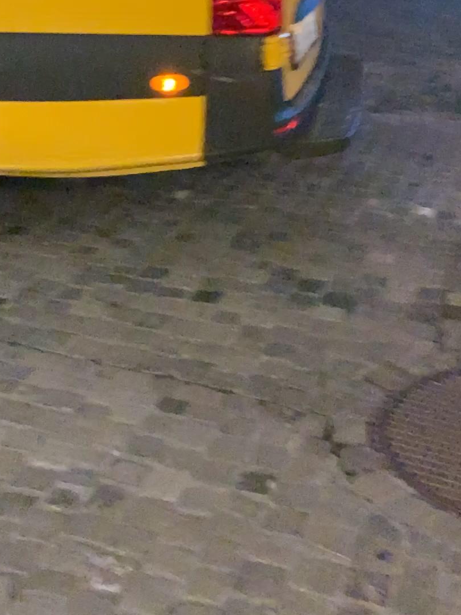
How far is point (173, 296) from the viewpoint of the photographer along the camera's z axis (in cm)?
298

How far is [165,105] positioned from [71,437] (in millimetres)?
1101

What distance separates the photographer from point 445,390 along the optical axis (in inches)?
97.5

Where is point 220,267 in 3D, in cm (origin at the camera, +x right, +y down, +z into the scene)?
(-3, -14, 317)

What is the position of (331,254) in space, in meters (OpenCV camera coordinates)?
(0.36, -0.19, 3.25)

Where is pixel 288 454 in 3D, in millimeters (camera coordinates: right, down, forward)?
(143, 361, 2213)

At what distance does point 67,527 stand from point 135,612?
307 mm

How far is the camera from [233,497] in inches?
81.0

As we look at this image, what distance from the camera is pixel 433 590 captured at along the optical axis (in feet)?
5.84

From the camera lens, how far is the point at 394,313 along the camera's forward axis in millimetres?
2859

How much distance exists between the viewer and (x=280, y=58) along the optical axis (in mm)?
2686

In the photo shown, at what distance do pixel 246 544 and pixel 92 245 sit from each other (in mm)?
1692

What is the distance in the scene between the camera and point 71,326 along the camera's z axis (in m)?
2.81

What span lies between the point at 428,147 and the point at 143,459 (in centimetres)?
277

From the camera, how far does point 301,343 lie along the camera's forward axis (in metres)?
2.70

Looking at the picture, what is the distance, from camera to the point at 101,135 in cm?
287
